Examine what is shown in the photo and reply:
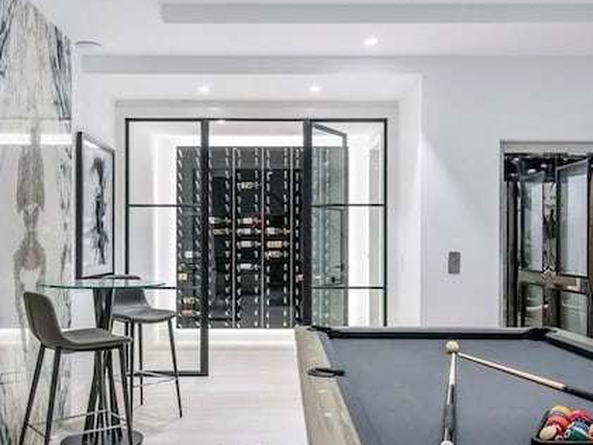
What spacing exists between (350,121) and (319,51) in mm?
1325

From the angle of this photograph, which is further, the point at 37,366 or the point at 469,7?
the point at 469,7

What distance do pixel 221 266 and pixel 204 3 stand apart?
3.36 m

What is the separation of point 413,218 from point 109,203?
2.50 metres

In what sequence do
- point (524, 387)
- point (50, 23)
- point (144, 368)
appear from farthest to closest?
point (144, 368), point (50, 23), point (524, 387)

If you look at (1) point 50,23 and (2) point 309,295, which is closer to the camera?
(1) point 50,23

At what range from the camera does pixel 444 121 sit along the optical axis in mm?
4525

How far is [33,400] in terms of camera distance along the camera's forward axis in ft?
10.6

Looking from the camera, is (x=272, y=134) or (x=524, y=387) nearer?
(x=524, y=387)

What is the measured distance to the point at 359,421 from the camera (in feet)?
4.91

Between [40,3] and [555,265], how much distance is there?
399 centimetres

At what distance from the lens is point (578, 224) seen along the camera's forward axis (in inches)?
187

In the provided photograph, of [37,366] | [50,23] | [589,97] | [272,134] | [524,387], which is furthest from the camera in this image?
[272,134]

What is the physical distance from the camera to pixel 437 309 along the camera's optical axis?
448 centimetres

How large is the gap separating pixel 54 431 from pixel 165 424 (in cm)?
68

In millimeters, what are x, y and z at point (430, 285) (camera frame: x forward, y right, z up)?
(4478, 957, -450)

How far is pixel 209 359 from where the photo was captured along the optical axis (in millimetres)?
5621

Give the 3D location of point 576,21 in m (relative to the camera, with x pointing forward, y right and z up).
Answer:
(3.87, 1.71, 1.23)

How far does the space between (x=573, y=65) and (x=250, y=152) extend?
3191 mm

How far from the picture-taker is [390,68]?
15.0 feet

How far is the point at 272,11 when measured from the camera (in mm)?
3820

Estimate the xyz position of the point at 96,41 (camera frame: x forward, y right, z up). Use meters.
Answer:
(4.22, -1.36, 1.23)

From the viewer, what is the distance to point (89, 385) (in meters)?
4.60
